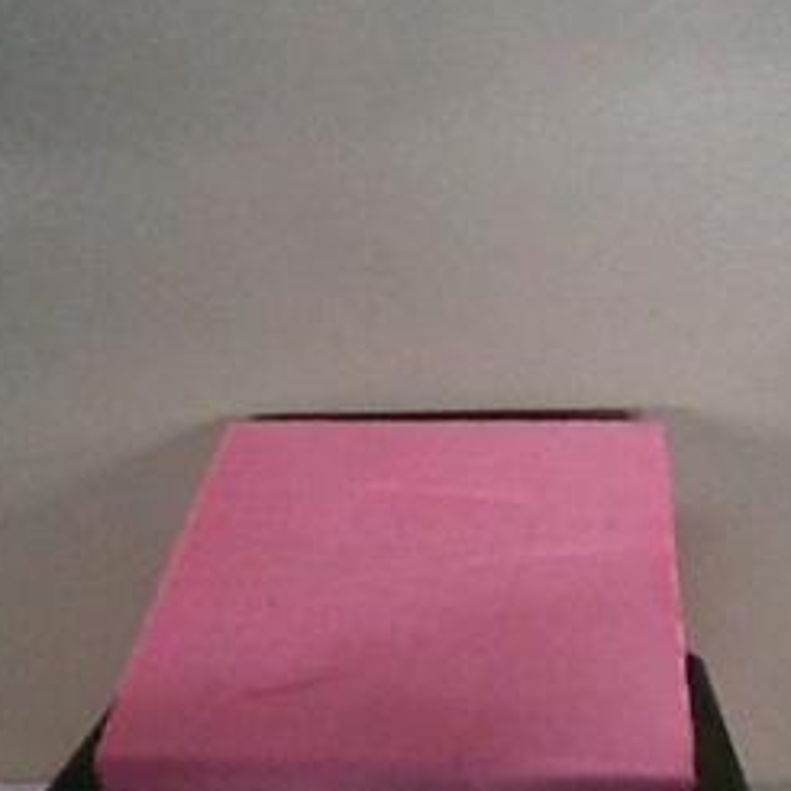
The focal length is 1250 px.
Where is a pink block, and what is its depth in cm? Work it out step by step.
Position in the image: (398, 760)
Edge pixels: (114, 719), (689, 719)
Size in pixels = 689 − 114 = 575 px
Physical size ≈ 5.5 cm
Depth = focal length × physical size / size in pixels = 1250 × 5.5 / 575 = 12.0 cm
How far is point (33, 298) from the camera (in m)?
0.169
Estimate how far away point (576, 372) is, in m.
0.173
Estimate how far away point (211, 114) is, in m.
0.160
